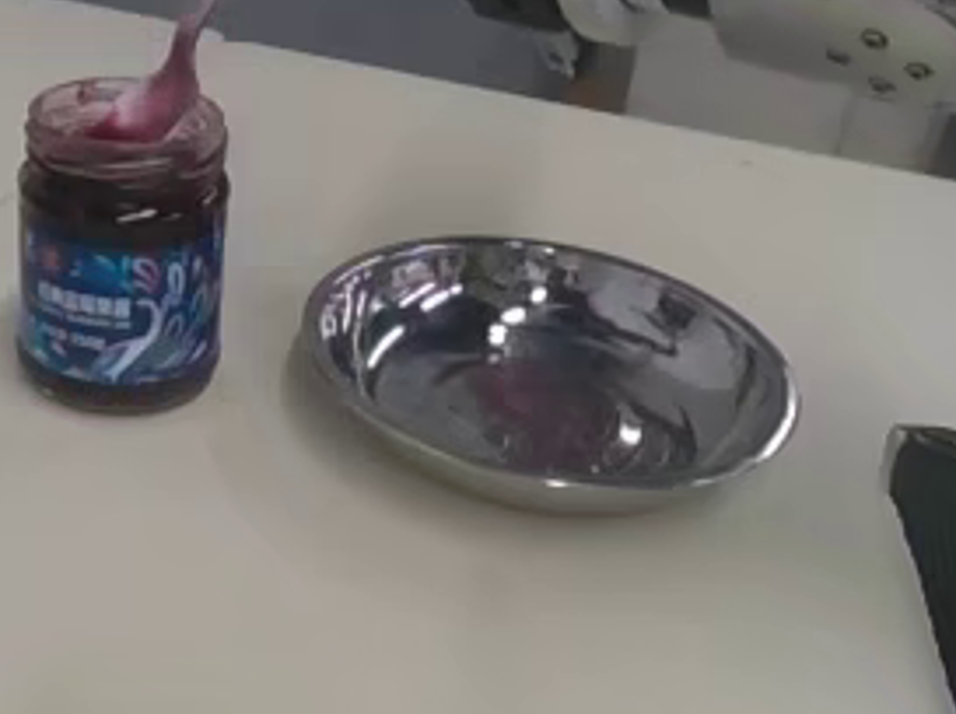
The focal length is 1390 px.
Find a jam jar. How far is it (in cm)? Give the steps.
Location: (117, 334)
Edge pixels: (22, 245), (222, 245)
Span in pixels = 222 - 22 = 200 px
Actual span ≈ 5.2 cm
Distance from the camera = focal length × actual span / span in pixels = 1390 × 5.2 / 200 = 36.1 cm
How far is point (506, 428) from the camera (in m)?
0.385
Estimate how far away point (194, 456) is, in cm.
36.8
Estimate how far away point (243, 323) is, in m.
0.430
